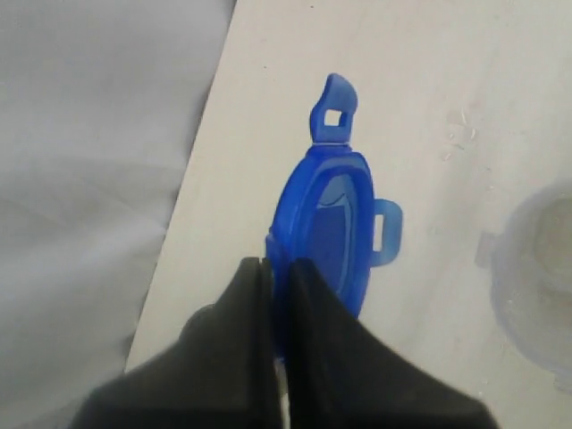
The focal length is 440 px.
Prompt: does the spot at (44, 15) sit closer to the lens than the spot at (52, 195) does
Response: Yes

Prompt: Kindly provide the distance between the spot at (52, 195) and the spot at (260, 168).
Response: 7.3 inches

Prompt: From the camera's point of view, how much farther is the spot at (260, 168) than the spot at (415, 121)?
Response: 3.2 inches

